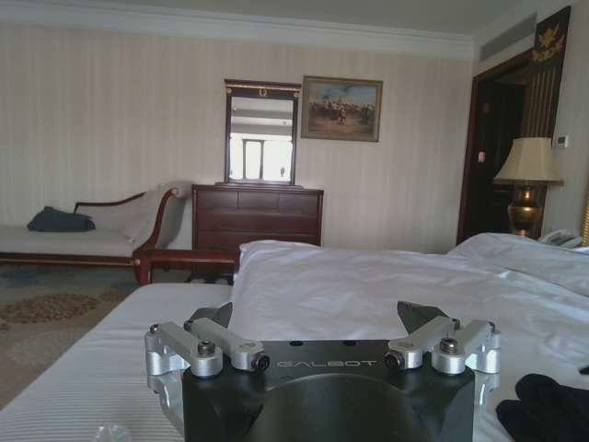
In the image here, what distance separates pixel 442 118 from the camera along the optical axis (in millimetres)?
3763

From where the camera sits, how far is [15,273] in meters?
3.214

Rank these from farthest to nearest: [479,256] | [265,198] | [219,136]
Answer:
[219,136], [265,198], [479,256]

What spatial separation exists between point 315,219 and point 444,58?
85.25 inches

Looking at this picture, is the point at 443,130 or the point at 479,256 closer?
the point at 479,256

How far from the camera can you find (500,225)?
12.105 feet

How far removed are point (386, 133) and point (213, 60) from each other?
73.54 inches

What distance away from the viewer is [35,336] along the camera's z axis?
79.72 inches

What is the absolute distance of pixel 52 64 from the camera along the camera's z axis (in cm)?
337.2

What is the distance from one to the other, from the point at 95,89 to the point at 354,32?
2.574 meters

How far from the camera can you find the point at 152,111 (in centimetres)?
350.1

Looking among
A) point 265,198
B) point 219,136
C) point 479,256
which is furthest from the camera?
point 219,136

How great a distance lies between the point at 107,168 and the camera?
3526mm

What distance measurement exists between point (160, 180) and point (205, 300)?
245.7 centimetres

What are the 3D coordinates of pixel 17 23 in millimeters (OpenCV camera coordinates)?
(-2549, -1855, 3304)

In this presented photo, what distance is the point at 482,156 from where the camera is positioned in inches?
145.64

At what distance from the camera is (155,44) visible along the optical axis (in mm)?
3429

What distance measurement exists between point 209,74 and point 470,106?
8.741 feet

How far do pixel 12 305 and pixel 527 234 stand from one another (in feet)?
11.951

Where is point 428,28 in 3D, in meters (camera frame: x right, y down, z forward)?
(1.293, -1.944, 3.538)

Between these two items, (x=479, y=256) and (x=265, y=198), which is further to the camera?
(x=265, y=198)

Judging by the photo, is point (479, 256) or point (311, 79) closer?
point (479, 256)

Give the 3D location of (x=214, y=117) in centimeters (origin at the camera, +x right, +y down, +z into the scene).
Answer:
(-80.1, -106.7, 355.8)
